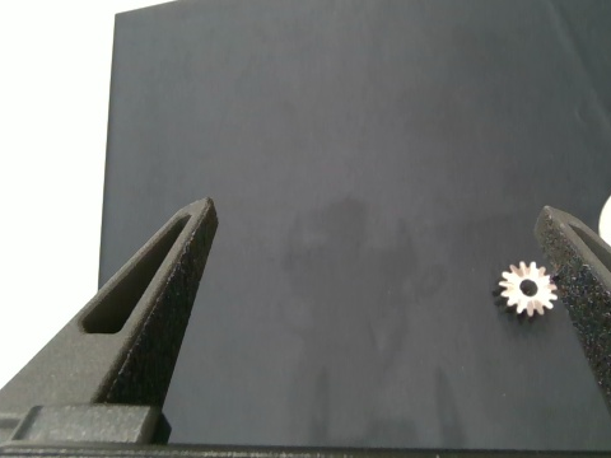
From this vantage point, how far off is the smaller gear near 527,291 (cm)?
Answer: about 37.2 centimeters
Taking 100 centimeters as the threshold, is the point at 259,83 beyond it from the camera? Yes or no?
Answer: no
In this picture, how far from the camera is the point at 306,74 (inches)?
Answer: about 20.9 inches
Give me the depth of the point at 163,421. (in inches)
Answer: about 2.6 inches
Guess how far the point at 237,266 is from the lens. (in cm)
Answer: about 44.7 centimeters
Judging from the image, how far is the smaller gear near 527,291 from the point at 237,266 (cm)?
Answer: about 29.2 centimeters
